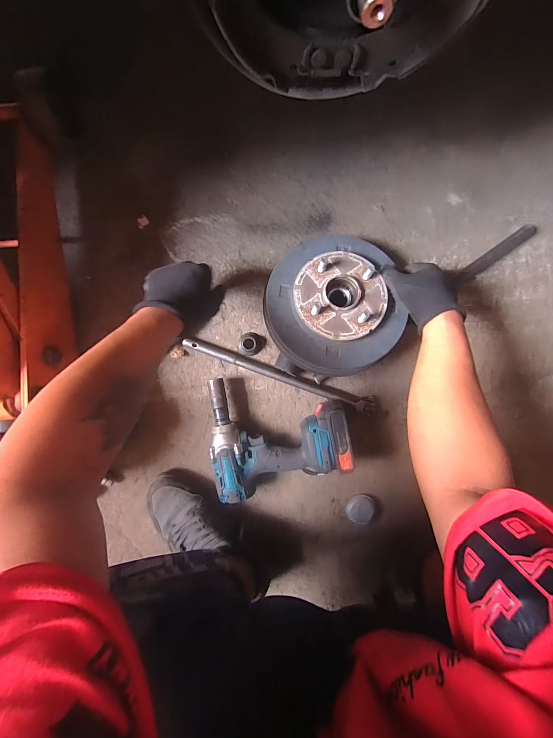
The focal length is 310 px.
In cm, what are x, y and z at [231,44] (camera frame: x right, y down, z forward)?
(-3.3, -23.8, 23.0)

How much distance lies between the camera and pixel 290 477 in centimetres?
58.1

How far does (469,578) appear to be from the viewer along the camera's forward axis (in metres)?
0.23

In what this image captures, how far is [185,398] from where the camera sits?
569mm

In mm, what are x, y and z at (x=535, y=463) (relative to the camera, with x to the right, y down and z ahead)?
(487, 177, 589)

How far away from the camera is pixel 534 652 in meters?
0.18

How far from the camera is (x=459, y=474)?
302 millimetres

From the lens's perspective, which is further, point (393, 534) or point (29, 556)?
point (393, 534)

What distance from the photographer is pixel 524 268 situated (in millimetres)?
571

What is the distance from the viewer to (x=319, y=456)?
0.50 m

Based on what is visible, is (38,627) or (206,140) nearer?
(38,627)

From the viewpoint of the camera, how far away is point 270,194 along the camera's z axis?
1.839ft

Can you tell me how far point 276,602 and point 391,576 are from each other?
217mm

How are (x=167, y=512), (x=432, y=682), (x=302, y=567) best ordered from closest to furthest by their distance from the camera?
(x=432, y=682) → (x=167, y=512) → (x=302, y=567)

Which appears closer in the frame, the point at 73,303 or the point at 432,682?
the point at 432,682

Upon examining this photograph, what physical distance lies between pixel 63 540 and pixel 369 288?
0.46 metres

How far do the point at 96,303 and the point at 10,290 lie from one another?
0.441 ft

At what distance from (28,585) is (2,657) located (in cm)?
2.5

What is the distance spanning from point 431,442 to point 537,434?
418 millimetres

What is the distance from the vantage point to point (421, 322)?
40.6 centimetres

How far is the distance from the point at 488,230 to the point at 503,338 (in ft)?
0.65

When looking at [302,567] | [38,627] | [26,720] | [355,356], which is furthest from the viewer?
[302,567]

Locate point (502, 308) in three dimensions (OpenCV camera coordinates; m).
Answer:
(0.410, -0.111, 0.570)
